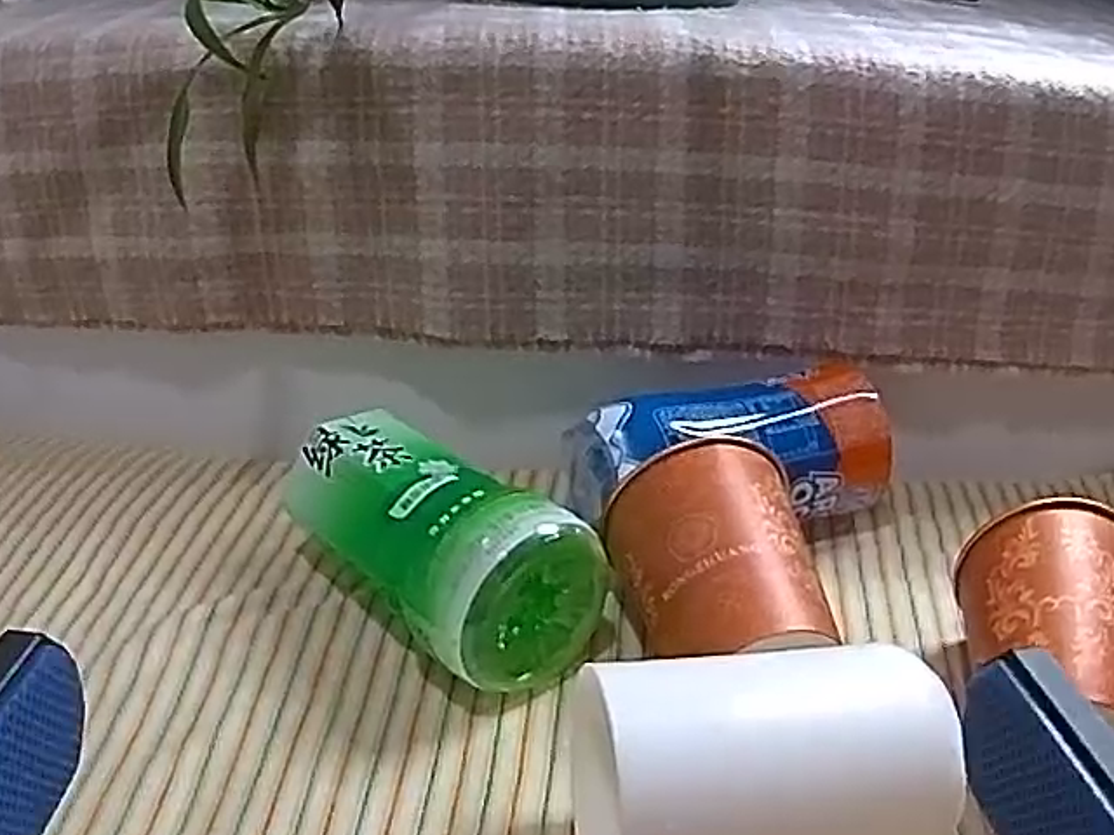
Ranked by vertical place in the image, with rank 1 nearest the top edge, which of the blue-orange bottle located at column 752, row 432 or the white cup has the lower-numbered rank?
the blue-orange bottle
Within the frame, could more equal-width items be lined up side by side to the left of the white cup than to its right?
yes
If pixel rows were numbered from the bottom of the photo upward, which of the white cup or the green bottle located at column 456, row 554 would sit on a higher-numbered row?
the green bottle
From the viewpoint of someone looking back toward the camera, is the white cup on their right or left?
left
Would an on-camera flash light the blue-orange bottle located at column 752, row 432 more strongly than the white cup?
no
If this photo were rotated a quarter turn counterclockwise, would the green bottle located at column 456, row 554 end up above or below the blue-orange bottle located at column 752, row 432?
below
